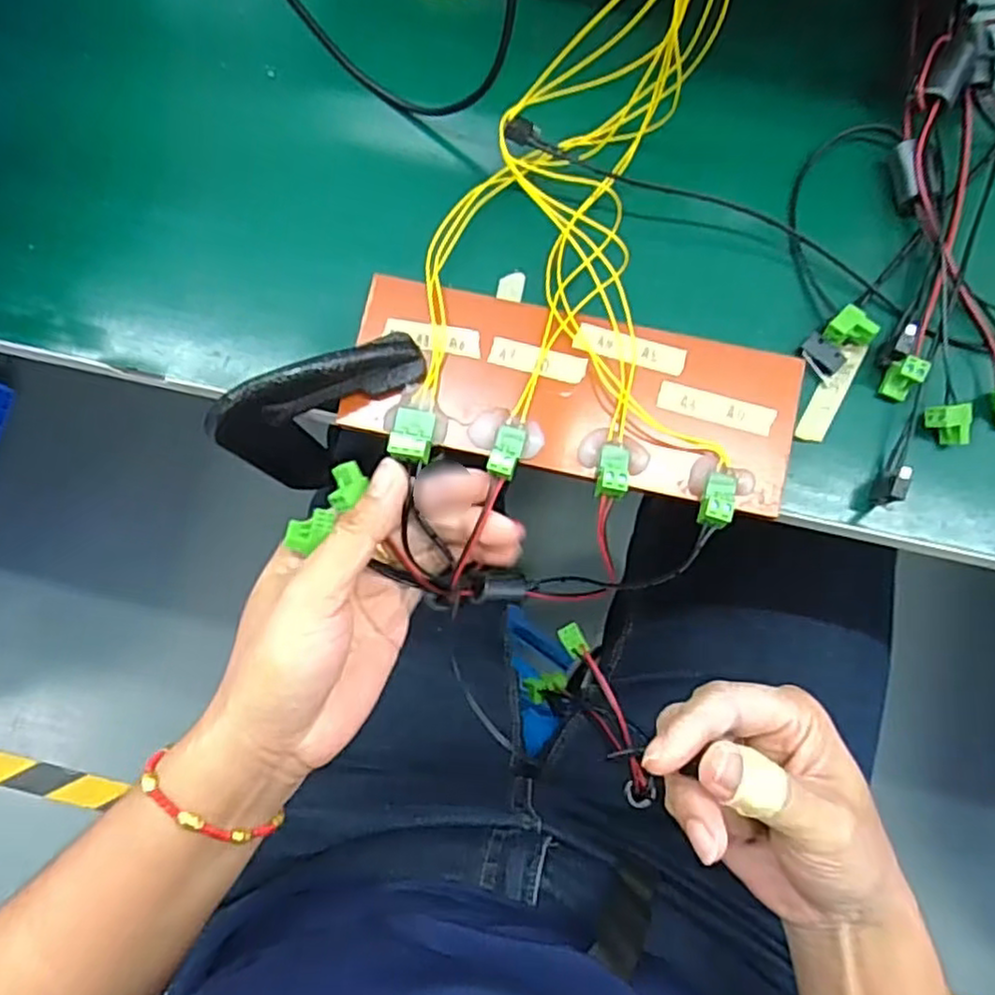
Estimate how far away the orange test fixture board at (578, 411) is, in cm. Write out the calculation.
Edges: (356, 339), (794, 428)
Actual span: about 19.6 cm
Span in the image = sqrt((794 - 356)^2 + (428 - 339)^2) = 447 px
Focal length: about 710 px
Distance = focal length * actual span / span in the image = 710 * 19.6 / 447 = 31.1 cm
